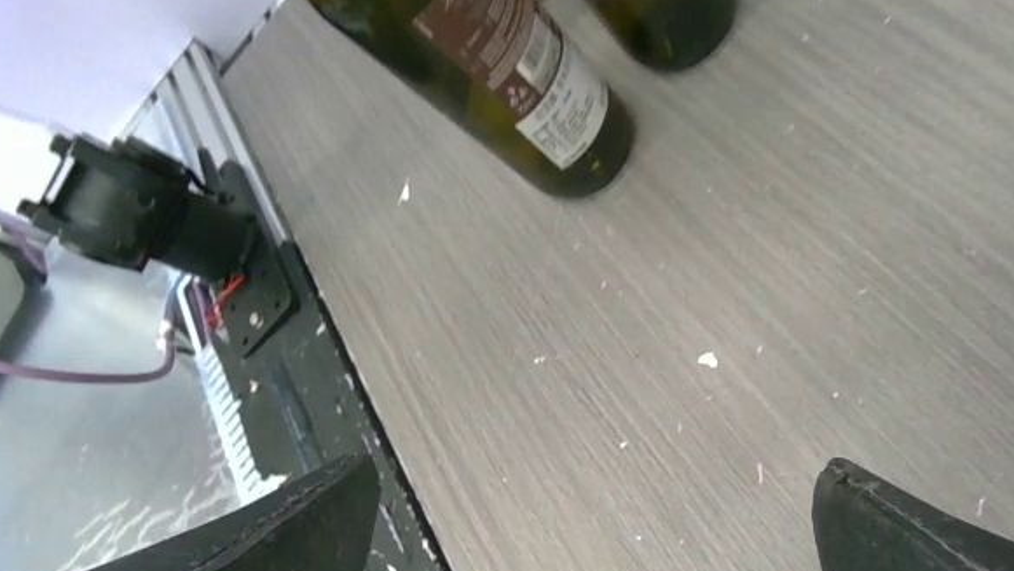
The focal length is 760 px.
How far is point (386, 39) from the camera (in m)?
0.326
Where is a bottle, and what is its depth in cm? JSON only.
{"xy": [440, 14], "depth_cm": 32.3}
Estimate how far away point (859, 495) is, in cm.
12.4
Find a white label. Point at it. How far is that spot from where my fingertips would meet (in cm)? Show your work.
Where the fingertips would meet: at (588, 474), depth ≈ 14.9 cm
White label: at (564, 121), depth ≈ 39.5 cm
Ahead = object depth - fingertip depth = 39.5 - 14.9 = 24.6 cm
Right of the fingertips ≈ -1.7 cm
Down from the fingertips ≈ -15.5 cm
Straight-line distance = sqrt(ahead^2 + right^2 + down^2) = sqrt(24.6^2 + (-1.7)^2 + (-15.5)^2) = 29.1 cm
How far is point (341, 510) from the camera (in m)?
0.132
